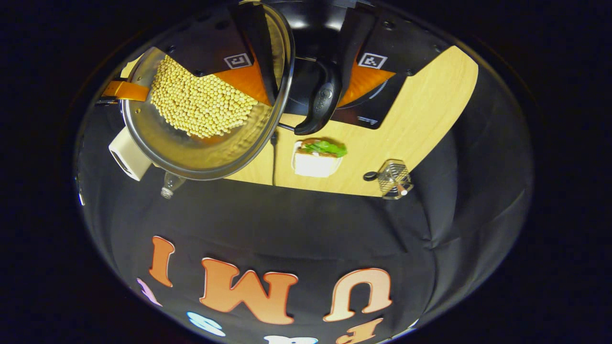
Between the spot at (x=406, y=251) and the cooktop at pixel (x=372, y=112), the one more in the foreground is the cooktop at pixel (x=372, y=112).
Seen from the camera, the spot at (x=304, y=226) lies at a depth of 549 millimetres.
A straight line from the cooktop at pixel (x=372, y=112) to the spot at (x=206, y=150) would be 306 millimetres long.
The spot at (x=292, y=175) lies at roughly 533 millimetres from the camera.
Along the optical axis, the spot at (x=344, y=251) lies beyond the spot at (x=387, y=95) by 271 millimetres.
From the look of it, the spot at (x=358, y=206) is 650 millimetres from the camera.
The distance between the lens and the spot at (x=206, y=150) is 189 millimetres.
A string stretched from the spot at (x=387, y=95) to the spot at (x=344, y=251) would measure 584 millimetres.
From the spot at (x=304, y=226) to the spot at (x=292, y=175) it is 229 millimetres.
